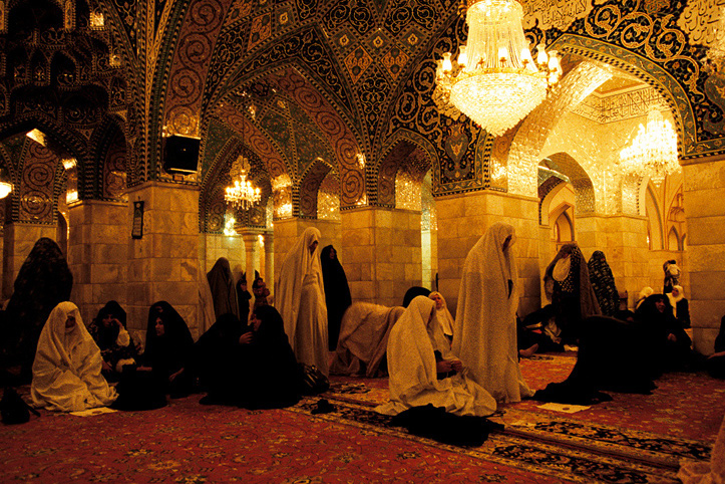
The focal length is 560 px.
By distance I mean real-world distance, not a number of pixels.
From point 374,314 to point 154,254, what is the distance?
2562mm

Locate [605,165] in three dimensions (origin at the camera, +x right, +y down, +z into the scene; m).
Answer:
(4.37, -1.38, 10.05)

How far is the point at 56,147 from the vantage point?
8.19m

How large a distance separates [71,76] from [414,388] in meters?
6.80

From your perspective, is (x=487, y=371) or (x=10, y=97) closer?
(x=487, y=371)

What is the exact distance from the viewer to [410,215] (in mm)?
8695

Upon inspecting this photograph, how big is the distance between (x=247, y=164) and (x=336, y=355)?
242 inches

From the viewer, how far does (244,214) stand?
12.8 metres

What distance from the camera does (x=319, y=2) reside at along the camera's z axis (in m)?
6.98

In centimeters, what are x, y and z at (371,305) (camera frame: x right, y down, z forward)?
(9, 63, 550)

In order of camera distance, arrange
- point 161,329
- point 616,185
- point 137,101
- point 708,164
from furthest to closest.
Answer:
point 616,185, point 137,101, point 708,164, point 161,329

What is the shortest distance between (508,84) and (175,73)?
3.76 meters

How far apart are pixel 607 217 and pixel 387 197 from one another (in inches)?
172

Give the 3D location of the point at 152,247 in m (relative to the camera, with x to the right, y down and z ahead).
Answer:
(-2.30, 0.06, 6.12)

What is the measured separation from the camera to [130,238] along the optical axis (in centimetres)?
644

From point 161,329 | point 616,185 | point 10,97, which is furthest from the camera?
point 616,185

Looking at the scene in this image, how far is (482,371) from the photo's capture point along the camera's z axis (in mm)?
3758

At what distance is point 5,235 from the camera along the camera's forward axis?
9500 millimetres

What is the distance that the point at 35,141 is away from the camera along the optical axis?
9.12 m

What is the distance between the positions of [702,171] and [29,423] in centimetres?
604

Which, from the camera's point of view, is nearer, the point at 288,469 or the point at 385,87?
the point at 288,469

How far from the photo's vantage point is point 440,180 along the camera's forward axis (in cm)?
750

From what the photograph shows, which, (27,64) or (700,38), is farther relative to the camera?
(27,64)
